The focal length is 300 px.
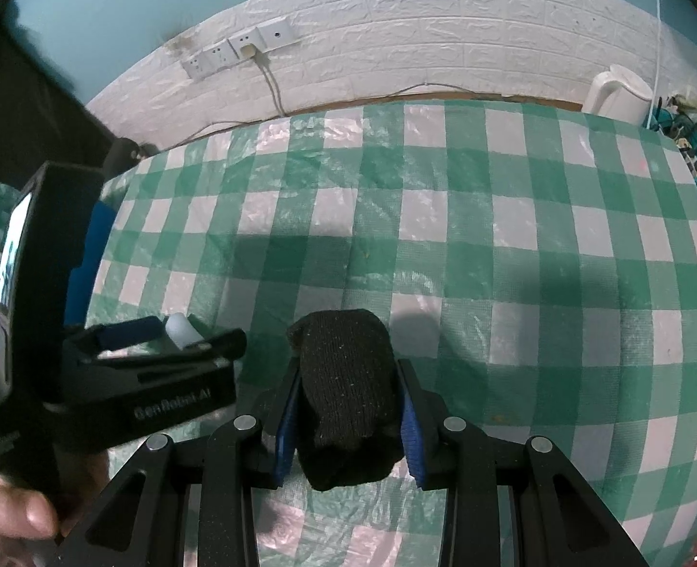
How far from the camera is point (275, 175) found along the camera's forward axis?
0.212 meters

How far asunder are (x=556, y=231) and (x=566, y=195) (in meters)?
0.030

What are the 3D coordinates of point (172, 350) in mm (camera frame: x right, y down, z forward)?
(-132, 49, 191)

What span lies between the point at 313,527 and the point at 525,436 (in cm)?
13.1

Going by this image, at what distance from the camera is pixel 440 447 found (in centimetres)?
6.8

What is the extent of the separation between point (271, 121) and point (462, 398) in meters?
0.243

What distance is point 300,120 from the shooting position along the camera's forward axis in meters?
0.208

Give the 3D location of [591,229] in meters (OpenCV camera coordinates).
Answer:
(0.158, -0.036, 0.144)

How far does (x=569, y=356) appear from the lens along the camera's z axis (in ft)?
0.429

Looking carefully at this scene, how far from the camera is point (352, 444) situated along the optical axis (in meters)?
0.084

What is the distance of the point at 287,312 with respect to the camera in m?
0.184

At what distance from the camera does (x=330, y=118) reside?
20.1cm

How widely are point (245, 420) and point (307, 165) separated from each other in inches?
7.14

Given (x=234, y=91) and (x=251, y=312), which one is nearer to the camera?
(x=251, y=312)

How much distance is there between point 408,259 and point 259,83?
774mm

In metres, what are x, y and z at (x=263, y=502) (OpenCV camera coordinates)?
(-0.053, 0.134, 0.142)

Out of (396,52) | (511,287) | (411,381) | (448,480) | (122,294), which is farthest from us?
(396,52)

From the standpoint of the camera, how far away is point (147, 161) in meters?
0.258

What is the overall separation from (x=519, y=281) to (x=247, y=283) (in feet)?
0.570

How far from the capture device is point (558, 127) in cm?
15.6

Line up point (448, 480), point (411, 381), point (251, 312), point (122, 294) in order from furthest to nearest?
point (122, 294)
point (251, 312)
point (411, 381)
point (448, 480)

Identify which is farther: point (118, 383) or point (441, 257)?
point (441, 257)
